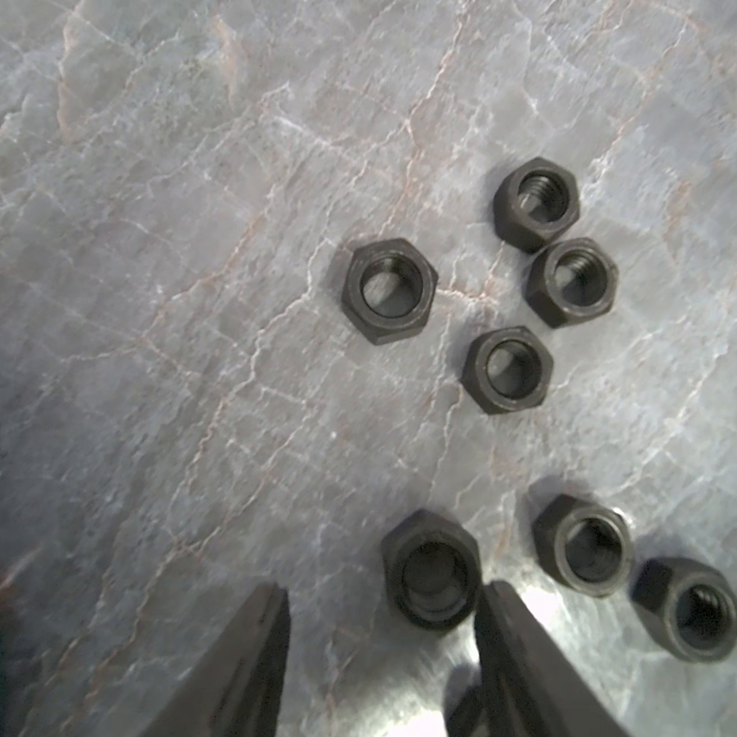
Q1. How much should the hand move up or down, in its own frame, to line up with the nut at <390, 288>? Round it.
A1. It's 0.05 m up.

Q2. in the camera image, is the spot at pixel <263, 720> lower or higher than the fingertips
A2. The spot at pixel <263, 720> is lower in the camera image.

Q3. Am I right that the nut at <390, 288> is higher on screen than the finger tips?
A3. Yes.

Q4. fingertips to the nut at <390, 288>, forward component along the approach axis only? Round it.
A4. Roughly 0.06 m ahead of the tips.

